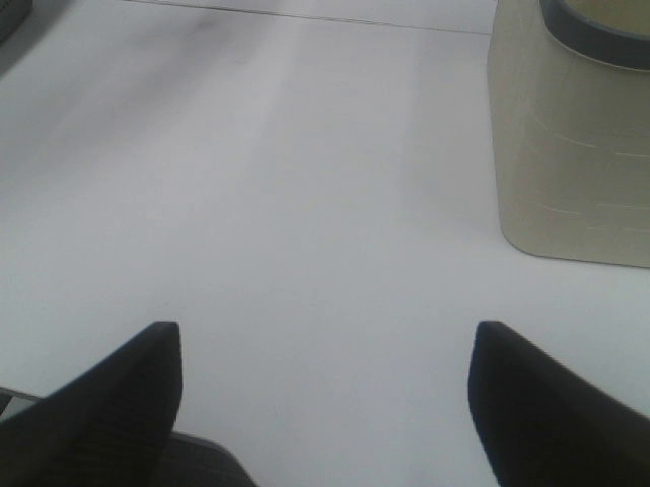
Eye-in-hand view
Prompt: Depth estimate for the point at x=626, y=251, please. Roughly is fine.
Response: 416 mm

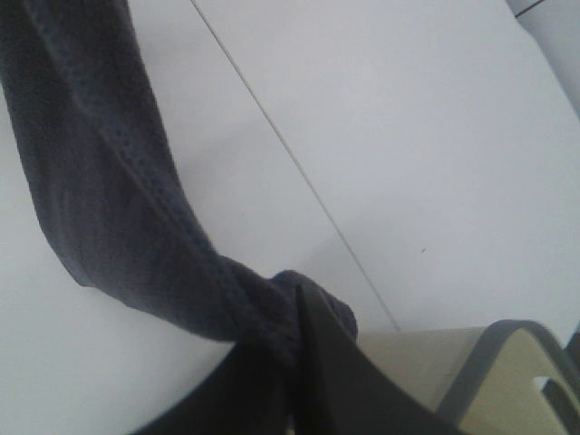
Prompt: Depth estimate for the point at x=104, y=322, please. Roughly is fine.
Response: 377 mm

